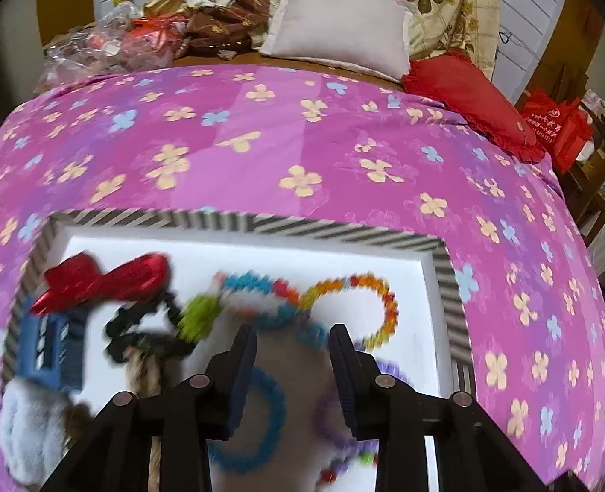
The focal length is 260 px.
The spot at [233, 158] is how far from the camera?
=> approx. 23.6 centimeters
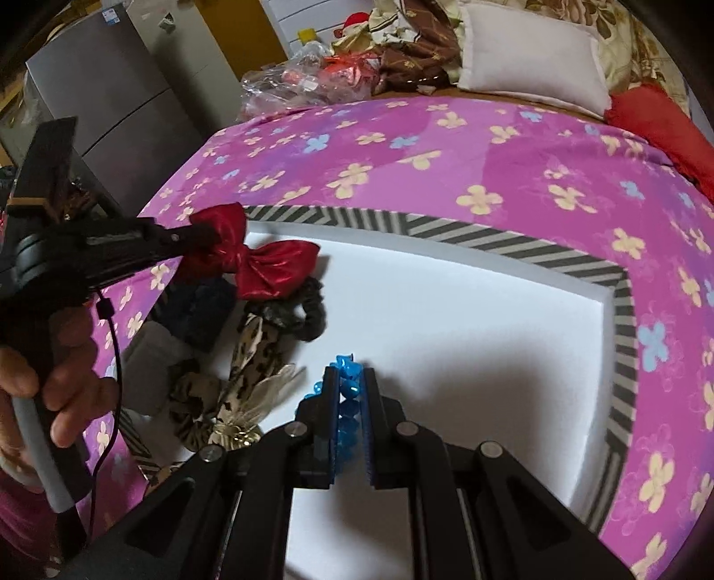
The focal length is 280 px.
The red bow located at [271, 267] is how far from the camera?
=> approx. 17.3 centimeters
